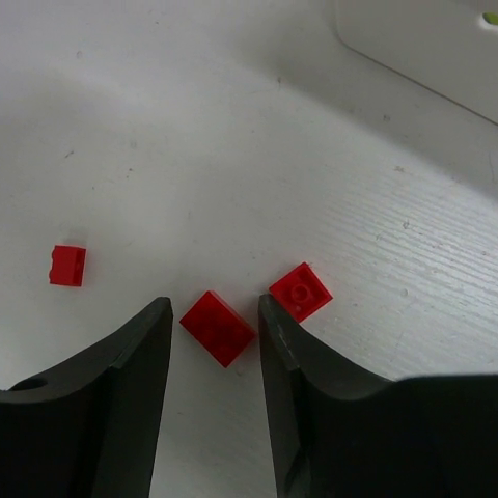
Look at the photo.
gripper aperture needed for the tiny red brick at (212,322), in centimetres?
I'd put it at 1.7 cm.
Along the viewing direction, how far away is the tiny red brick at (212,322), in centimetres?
I'd say 15.3 cm.
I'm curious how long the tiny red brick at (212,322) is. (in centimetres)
It comes to about 2.4 cm.
